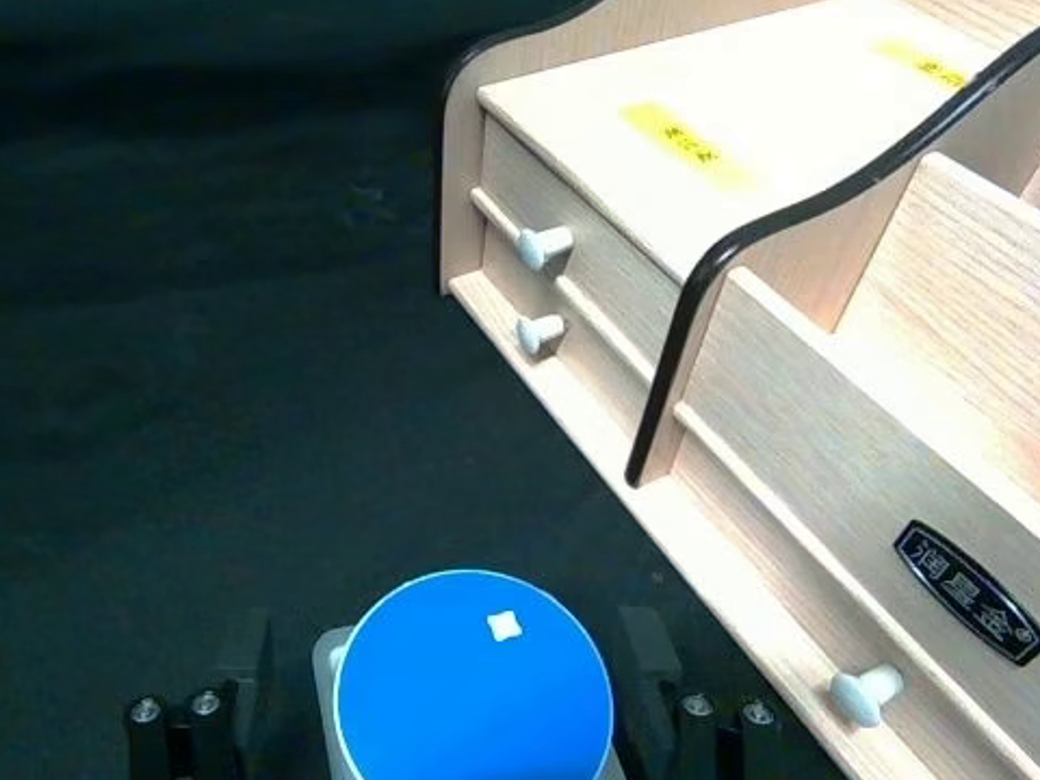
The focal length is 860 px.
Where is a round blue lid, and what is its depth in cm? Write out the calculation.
Position in the image: (469, 694)
Edge pixels: (337, 685), (609, 695)
Size in the image = sqrt((609 - 337)^2 + (695 - 685)^2) = 272 px
Physical size ≈ 5.4 cm
Distance = focal length * physical size / size in the image = 860 * 5.4 / 272 = 17.1 cm
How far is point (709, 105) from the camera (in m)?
0.261
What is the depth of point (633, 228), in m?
0.220
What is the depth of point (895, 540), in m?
0.175
